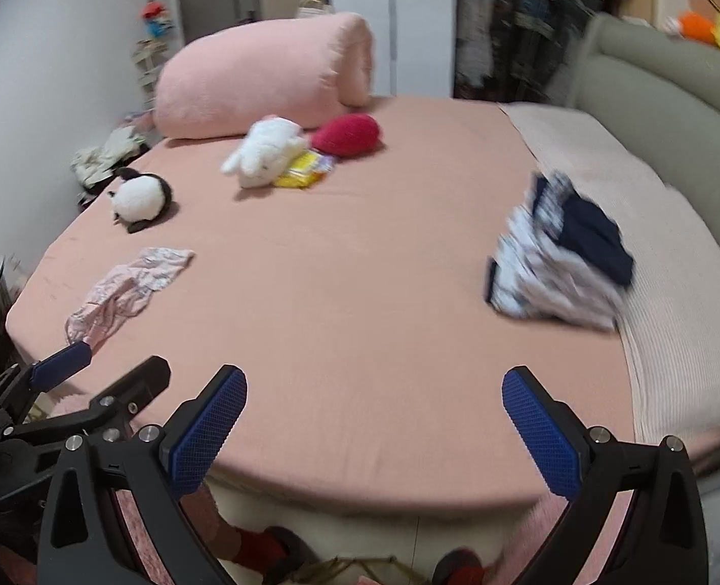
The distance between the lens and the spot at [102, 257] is 0.567m.
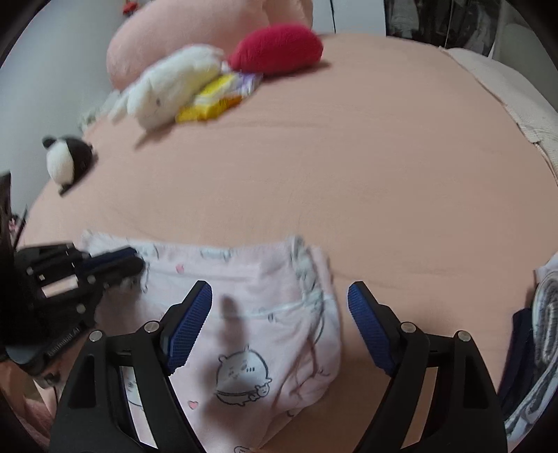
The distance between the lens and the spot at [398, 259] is 0.133m.
